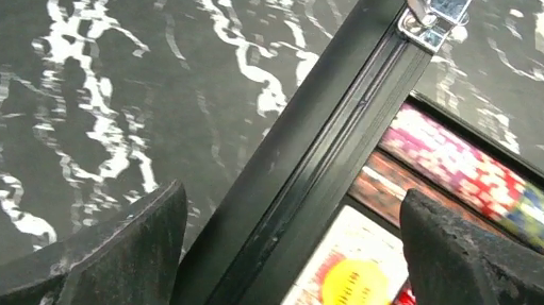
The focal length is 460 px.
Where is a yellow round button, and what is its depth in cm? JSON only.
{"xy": [353, 286], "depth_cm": 33.2}
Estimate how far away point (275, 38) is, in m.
0.397
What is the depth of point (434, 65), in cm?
39.4
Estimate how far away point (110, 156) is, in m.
0.381
